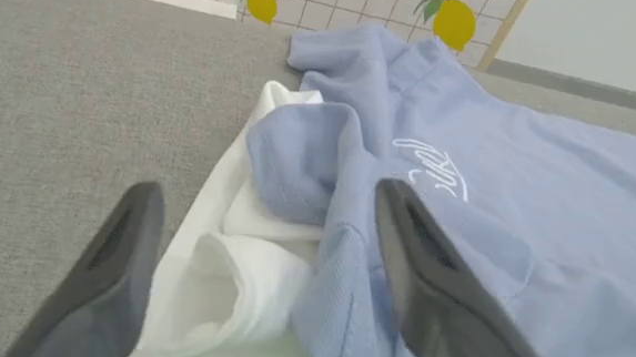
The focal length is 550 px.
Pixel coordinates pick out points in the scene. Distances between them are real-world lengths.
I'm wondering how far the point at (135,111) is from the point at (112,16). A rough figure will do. It comes to 111 mm.
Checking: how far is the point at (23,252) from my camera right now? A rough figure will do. 190 mm or so.
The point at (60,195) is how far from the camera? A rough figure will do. I'd say 214 mm.
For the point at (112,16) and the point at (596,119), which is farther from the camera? The point at (596,119), it's more distant.
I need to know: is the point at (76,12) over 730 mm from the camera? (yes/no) no
